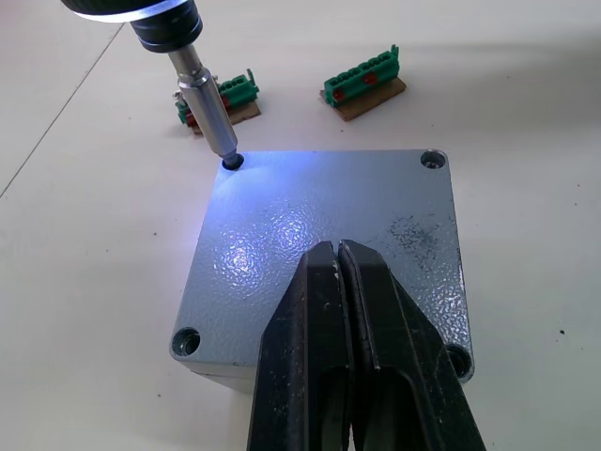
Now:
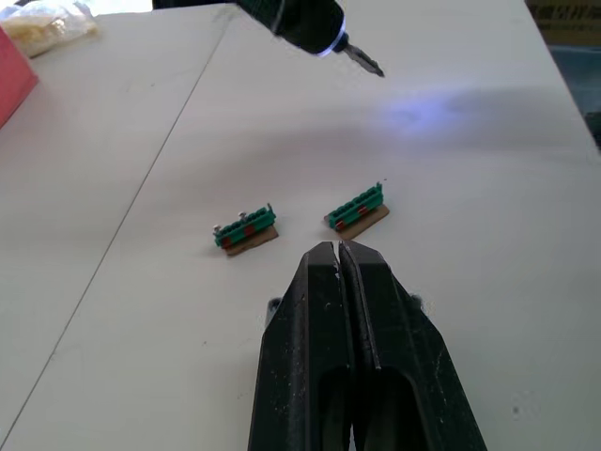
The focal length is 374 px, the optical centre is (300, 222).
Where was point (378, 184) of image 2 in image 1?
[394, 48]
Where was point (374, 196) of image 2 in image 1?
[387, 63]
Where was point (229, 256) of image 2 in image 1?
[197, 135]
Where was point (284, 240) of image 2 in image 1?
[267, 119]
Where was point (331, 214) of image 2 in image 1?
[329, 82]
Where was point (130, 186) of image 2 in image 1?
[84, 58]
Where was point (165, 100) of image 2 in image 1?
out of view
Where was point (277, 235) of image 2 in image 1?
[259, 113]
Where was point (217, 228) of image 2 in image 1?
[179, 95]
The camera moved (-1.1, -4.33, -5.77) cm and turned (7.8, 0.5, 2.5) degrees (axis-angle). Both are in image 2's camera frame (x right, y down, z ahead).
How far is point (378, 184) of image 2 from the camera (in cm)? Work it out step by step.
Same point in image 1: (394, 48)
Lens distortion: small
Without the rotation = (394, 48) rotated by (-7.8, -0.5, -2.5) degrees = (380, 103)
Parallax in y = 103 - 184 = -81 px
Pixels from centre = 103 - 222 = -119 px
Depth = (focal length * move down - pixels from centre * move ahead) / parallax = (374 * (-4.33) - (-119) * (-5.77)) / (-81) = (-1619.42 - 686.63) / (-81) = -2306.05 / (-81) = 28.5 cm
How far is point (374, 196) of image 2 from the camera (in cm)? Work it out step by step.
Same point in image 1: (387, 63)
Lens distortion: small
Without the rotation = (387, 63) rotated by (-7.8, -0.5, -2.5) degrees = (374, 117)
Parallax in y = 117 - 196 = -79 px
Pixels from centre = 117 - 222 = -105 px
Depth = (focal length * move down - pixels from centre * move ahead) / parallax = (374 * (-4.33) - (-105) * (-5.77)) / (-79) = (-1619.42 - 605.85) / (-79) = -2225.27 / (-79) = 28.2 cm
